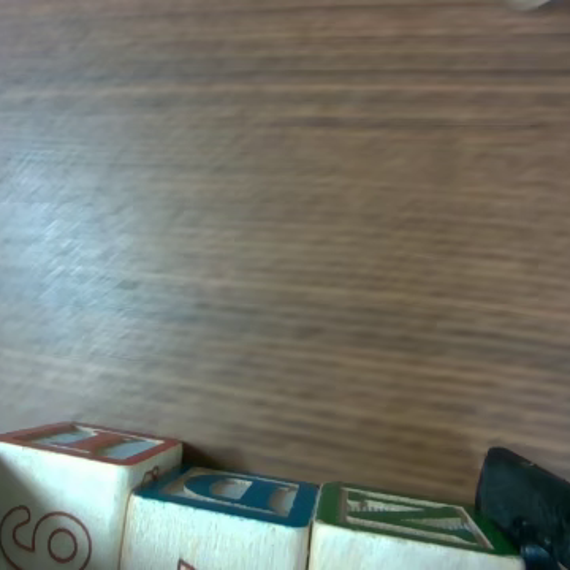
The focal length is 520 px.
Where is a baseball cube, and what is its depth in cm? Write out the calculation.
Position in the image: (214, 520)
Edge pixels: (129, 518), (311, 518)
Size in pixels = 311 - 129 = 182 px
Real size: about 2.9 cm
Distance = focal length * real size / size in pixels = 520 * 2.9 / 182 = 8.3 cm
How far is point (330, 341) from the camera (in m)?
0.110
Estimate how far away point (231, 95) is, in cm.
12.5
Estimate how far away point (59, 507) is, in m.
0.083
